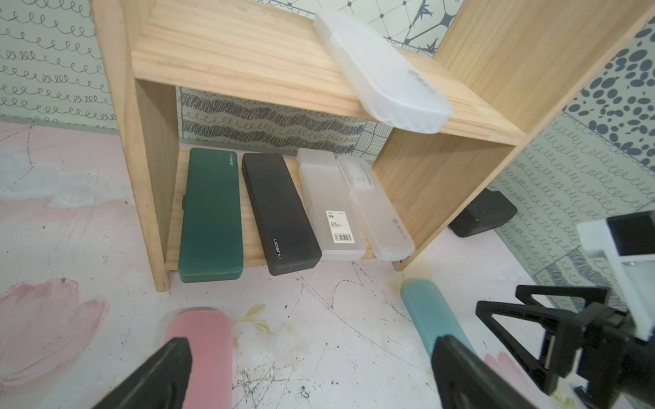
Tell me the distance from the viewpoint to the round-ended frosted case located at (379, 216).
43.7 cm
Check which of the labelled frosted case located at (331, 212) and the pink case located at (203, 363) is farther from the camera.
the labelled frosted case
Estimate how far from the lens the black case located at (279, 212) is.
35.8 cm
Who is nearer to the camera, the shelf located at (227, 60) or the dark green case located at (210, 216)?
the shelf
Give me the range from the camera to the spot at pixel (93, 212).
35.7 cm
